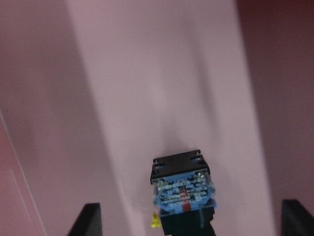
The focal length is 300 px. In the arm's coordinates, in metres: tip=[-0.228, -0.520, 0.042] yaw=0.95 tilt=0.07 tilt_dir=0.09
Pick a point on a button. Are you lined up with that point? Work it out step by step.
Button: at (182, 199)
Going straight down, the gripper lands at: (187, 201)
Error right in the picture ≈ -0.003 m
Error up in the picture ≈ 0.000 m
Picture right, in the arm's axes = (cos(yaw), sin(yaw)) = (cos(0.95), sin(0.95)) = (0.582, 0.813)
Picture up, in the arm's axes = (-sin(yaw), cos(yaw)) = (-0.813, 0.582)
Move = error right · picture right + error up · picture up = -0.003 · (0.582, 0.813) + 0.000 · (-0.813, 0.582) = (-0.002, -0.002) m
Target = tip + move = (-0.228, -0.520) + (-0.002, -0.002) = (-0.230, -0.522) m
Length of the move = √((-0.002)² + (-0.002)²) = 0.003 m
Lined up (within 0.02 m)? 0.003 < 0.02, so yes
